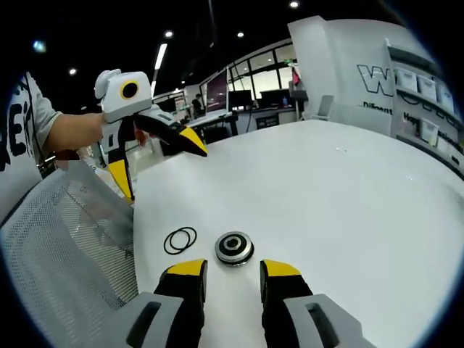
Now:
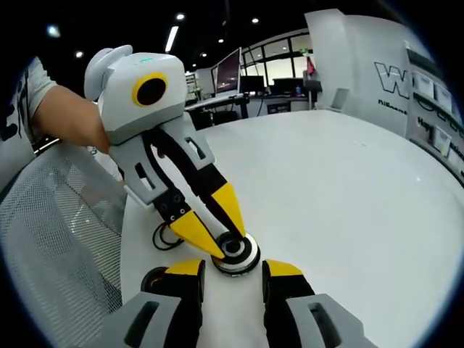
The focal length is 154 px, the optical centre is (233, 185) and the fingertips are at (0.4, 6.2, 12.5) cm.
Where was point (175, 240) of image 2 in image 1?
[183, 245]
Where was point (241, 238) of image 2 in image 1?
[237, 235]
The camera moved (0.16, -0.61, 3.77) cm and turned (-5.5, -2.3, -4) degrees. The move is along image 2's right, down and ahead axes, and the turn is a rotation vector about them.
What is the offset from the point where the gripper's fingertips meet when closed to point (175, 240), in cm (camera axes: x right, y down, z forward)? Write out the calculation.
In image 1: (183, 245)
Lens distortion: small
Corrected for the turn = (183, 245) rotated by (5.5, 2.3, 4) degrees = (188, 225)
Parallax in y = 225 − 240 = -15 px
Pixels from centre = 225 − 185 = 40 px
Depth = (focal length × move down − pixels from centre × move ahead) / parallax = (154 × (-0.61) − 40 × 3.77) / (-15) = (-93.94 − 150.8) / (-15) = -244.74 / (-15) = 16.3 cm
Right of the camera ≈ -6.8 cm
Down from the camera ≈ 6.5 cm
Offset = (right, down, depth) − fingertips = (-6.8, 6.5, 16.3) − (0.4, 6.2, 12.5) = (-7.2, 0.3, 3.8) cm
Between the fingers? no
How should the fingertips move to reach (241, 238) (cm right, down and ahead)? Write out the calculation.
In image 1: (237, 235)
Lens distortion: small
Corrected for the turn = (237, 235) rotated by (5.5, 2.3, 4) degrees = (240, 220)
Parallax in y = 220 − 238 = -18 px
Pixels from centre = 220 − 185 = 35 px
Depth = (focal length × move down − pixels from centre × move ahead) / parallax = (154 × (-0.61) − 35 × 3.77) / (-18) = (-93.94 − 131.95) / (-18) = -225.89 / (-18) = 12.5 cm
Right of the camera ≈ 0.6 cm
Down from the camera ≈ 4.5 cm
Offset = (right, down, depth) − fingertips = (0.6, 4.5, 12.5) − (0.4, 6.2, 12.5) = (0.2, -1.7, 0.0) cm
Between the fingers? maybe
